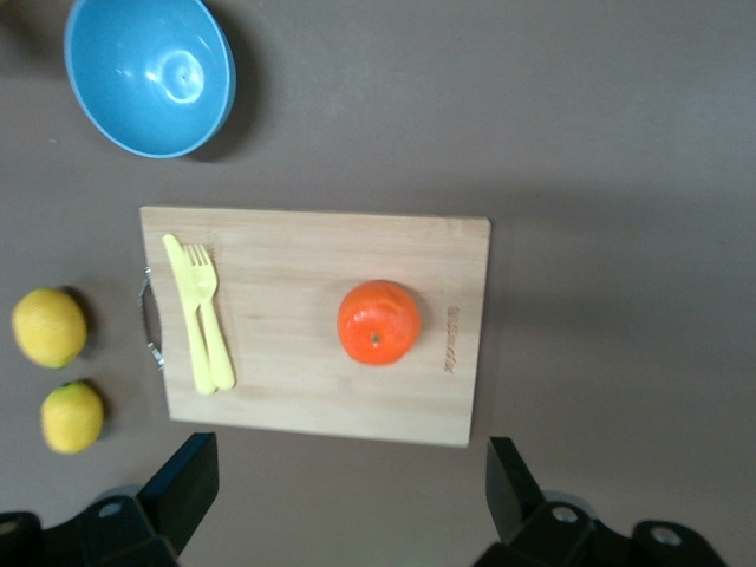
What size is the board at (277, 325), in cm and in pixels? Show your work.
True size ≈ 32.6 cm
Edge pixels: (159, 321), (479, 332)
Size in pixels = √((479 − 159)² + (332 − 321)²) = 320 px
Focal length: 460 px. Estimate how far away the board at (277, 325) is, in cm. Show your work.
Distance = focal length × true size ÷ size in pixels = 460 × 32.6 ÷ 320 = 46.9 cm
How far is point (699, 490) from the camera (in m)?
0.48
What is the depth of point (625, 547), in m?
0.10
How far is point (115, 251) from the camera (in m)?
0.47
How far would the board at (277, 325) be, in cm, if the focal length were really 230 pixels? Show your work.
Distance = focal length × true size ÷ size in pixels = 230 × 32.6 ÷ 320 = 23.4 cm
